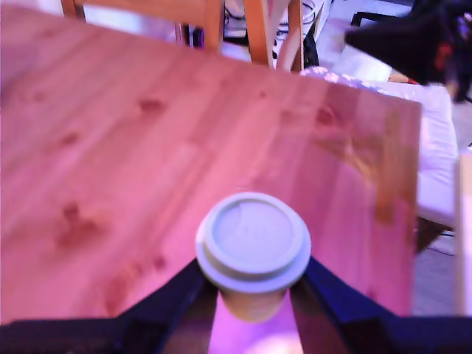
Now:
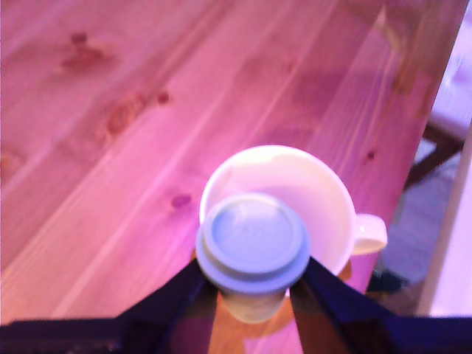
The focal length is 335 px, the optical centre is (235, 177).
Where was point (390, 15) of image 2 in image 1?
[356, 146]
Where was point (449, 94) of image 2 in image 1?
[420, 187]
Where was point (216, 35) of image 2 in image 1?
[203, 187]
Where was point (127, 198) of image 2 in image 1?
out of view
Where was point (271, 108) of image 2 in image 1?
hidden
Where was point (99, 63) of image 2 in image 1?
[92, 235]
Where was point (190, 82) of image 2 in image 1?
[184, 241]
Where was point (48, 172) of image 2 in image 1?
out of view
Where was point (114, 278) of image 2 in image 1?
out of view
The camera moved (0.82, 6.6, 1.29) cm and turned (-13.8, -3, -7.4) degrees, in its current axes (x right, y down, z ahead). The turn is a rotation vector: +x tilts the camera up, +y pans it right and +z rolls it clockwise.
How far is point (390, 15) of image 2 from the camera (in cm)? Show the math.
Same point in image 1: (356, 146)
Lens distortion: small
With the camera's turn undone = (356, 146) rotated by (13.8, 3, 7.4) degrees = (391, 78)
Parallax in y = 78 - 15 = 63 px
Pixels from centre = 78 - 177 = -99 px
Depth = (focal length * move down - pixels from centre * move ahead) / parallax = (335 * 6.6 - (-99) * 1.29) / 63 = (2211 - (-127.71)) / 63 = 2338.71 / 63 = 37.1 cm
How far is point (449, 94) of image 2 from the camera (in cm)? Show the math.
Same point in image 1: (420, 187)
Lens distortion: small
With the camera's turn undone = (420, 187) rotated by (13.8, 3, 7.4) degrees = (449, 131)
Parallax in y = 131 - 94 = 37 px
Pixels from centre = 131 - 177 = -46 px
Depth = (focal length * move down - pixels from centre * move ahead) / parallax = (335 * 6.6 - (-46) * 1.29) / 37 = (2211 - (-59.34)) / 37 = 2270.34 / 37 = 61.4 cm
